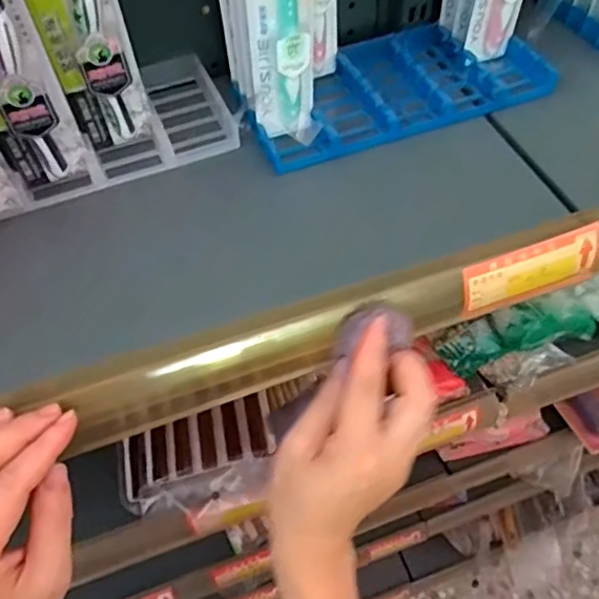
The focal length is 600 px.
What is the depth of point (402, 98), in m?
0.461
